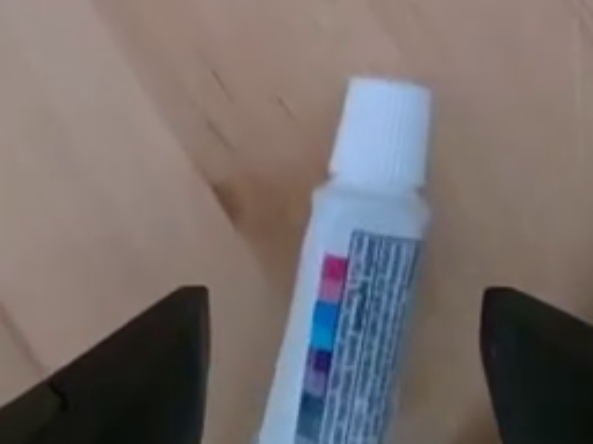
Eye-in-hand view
Question: The toothpaste tube at (346,361) is how far from the camera in inches?
Answer: 5.0 in

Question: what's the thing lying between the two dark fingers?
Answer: a white squeeze tube with a cap

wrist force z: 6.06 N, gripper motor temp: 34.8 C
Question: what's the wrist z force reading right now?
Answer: The wrist z force is 6.06 N.

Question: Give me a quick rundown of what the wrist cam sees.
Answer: A small white squeeze tube with a ribbed white cap lies on a pale wooden surface. Its label has a column of coloured squares beside a block of small, unreadable print. Two dark gripper fingers show at the lower left and lower right.

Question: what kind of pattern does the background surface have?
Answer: wood grain with darker streaks

